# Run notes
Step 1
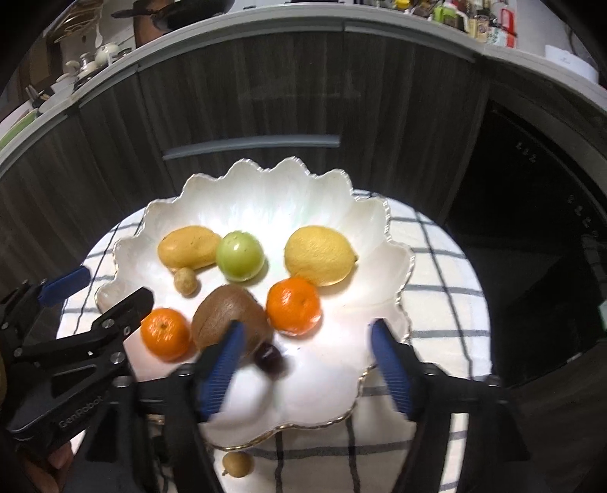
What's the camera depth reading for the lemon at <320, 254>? 19.0cm.
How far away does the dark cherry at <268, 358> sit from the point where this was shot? 17.6cm.
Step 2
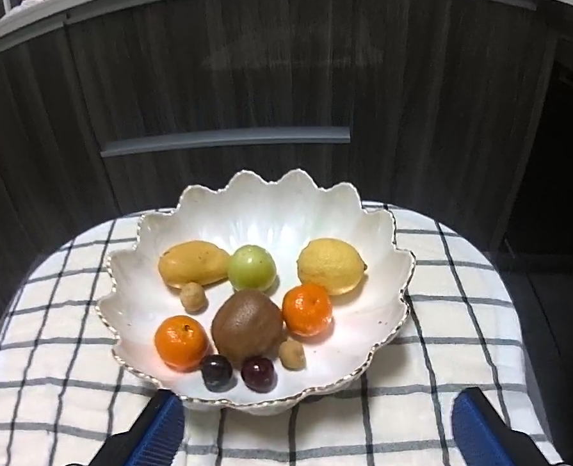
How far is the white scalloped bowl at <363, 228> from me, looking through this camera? 40.3cm.
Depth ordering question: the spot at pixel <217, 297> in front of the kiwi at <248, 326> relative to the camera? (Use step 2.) No.
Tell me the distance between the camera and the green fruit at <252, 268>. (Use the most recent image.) 37.6cm.
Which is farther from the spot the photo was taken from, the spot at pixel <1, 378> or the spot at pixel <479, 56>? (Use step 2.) The spot at pixel <479, 56>.
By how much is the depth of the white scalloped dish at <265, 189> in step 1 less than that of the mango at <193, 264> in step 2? 11.8cm.
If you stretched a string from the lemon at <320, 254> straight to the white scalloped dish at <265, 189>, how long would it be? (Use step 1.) 13.3cm.
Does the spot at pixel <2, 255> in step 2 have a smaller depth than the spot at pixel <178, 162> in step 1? No.
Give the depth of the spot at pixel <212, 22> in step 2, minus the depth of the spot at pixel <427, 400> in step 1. 63.1cm.
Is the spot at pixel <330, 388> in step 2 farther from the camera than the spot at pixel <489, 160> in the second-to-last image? No.
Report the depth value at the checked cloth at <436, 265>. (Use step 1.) 24.8cm.
